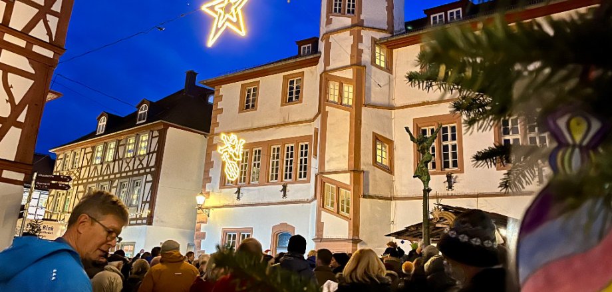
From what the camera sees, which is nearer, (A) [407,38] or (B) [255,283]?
(B) [255,283]

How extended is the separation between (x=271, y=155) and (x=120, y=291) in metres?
15.2

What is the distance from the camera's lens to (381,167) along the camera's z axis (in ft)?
55.1

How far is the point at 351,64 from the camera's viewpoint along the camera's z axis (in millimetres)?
17484

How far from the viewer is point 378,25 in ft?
60.4

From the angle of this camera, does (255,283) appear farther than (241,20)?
No

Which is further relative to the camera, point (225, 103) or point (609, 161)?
point (225, 103)

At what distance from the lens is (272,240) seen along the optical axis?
60.4 ft

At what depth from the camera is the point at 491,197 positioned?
49.7 ft

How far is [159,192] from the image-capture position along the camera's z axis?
78.9ft

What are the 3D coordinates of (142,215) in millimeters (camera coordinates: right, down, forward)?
(-9084, 3814, 24219)

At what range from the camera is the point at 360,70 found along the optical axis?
17.4 m

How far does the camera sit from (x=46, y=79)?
39.2 feet

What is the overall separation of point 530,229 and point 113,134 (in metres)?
30.4

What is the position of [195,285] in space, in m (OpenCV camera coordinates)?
(-1.15, 1.44, 4.55)

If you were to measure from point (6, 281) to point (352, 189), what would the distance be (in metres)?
14.2

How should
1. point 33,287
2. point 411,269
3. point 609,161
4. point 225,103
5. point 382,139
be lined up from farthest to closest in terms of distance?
1. point 225,103
2. point 382,139
3. point 411,269
4. point 33,287
5. point 609,161

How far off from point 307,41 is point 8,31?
45.8ft

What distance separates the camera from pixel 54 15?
12320mm

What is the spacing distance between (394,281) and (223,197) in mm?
15982

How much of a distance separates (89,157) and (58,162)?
16.7ft

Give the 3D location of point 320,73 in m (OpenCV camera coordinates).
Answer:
(0.61, -3.09, 18.56)

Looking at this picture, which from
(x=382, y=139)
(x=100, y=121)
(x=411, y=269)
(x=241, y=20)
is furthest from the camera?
(x=100, y=121)
